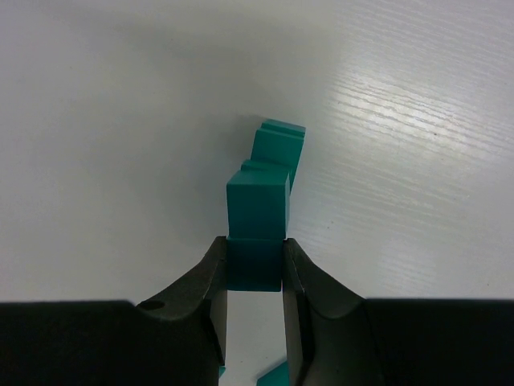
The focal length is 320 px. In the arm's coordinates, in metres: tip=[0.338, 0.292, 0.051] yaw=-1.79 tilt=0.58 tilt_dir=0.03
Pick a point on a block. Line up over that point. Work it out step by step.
Block: at (258, 193)
Where the gripper would land: (256, 242)
Error right in the picture ≈ 0.002 m
Error up in the picture ≈ 0.027 m
Picture right, in the arm's axes = (cos(yaw), sin(yaw)) = (cos(-1.79), sin(-1.79)) = (-0.217, -0.976)
Picture up, in the arm's axes = (-sin(yaw), cos(yaw)) = (0.976, -0.217)
Move = error right · picture right + error up · picture up = 0.002 · (-0.217, -0.976) + 0.027 · (0.976, -0.217) = (0.026, -0.008) m
Target = tip + move = (0.338, 0.292) + (0.026, -0.008) = (0.364, 0.284) m
Distance to move = √(0.026² + (-0.008)²) = 0.027 m
Lined up before moving (within 0.02 m)? 0.027 ≥ 0.02, so no
